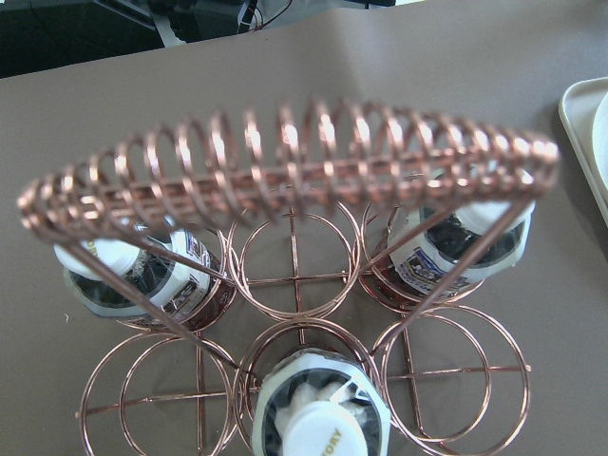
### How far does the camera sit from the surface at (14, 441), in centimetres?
35.0

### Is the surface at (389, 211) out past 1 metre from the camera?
No

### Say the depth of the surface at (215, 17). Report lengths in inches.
18.3

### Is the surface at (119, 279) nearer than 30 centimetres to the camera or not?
Yes

